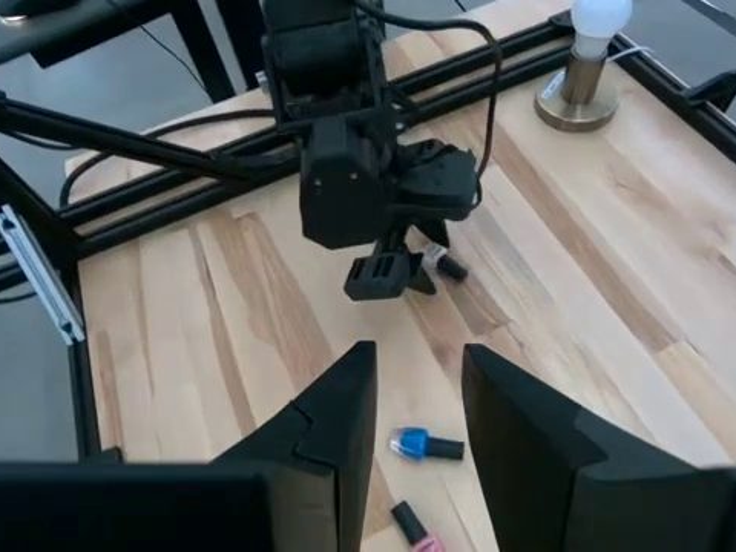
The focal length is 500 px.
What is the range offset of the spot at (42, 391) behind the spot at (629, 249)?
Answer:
Depth-wise, the spot at (42, 391) exceeds the spot at (629, 249) by 100.9 centimetres.
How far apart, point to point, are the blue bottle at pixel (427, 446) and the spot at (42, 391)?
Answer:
Going straight from the blue bottle at pixel (427, 446) to the spot at (42, 391) covers 153.0 centimetres.
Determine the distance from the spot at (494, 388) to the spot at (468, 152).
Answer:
The distance from the spot at (494, 388) to the spot at (468, 152) is 36.3 centimetres.
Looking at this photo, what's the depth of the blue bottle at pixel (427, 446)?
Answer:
The distance from the camera to the blue bottle at pixel (427, 446) is 41.6 centimetres.
